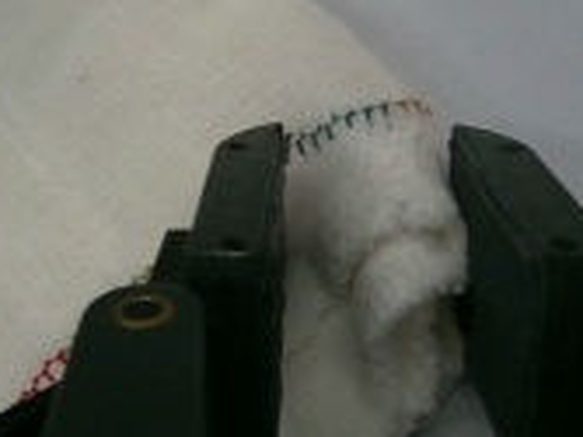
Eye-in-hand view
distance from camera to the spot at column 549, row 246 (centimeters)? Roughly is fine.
7 centimeters
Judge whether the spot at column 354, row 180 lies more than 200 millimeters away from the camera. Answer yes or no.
No
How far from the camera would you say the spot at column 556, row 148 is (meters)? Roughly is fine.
0.11 meters
